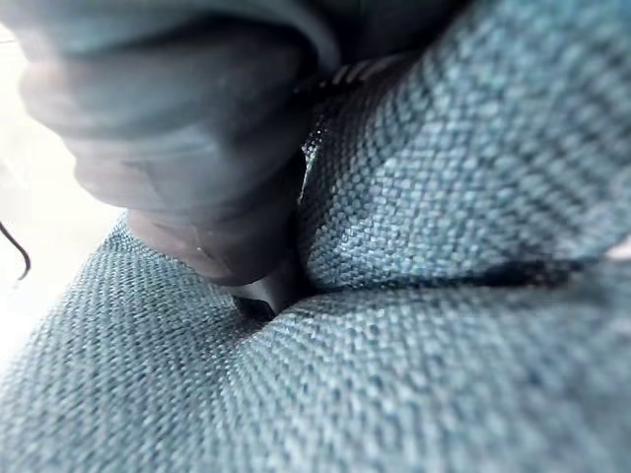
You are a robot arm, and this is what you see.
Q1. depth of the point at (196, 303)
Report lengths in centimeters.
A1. 7.1

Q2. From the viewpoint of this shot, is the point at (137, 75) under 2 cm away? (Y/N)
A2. N

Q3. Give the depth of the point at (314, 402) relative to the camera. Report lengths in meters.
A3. 0.045

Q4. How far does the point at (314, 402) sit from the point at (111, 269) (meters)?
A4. 0.061

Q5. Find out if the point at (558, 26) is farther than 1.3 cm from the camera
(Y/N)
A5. Y

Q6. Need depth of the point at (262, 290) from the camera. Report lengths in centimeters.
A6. 6.9

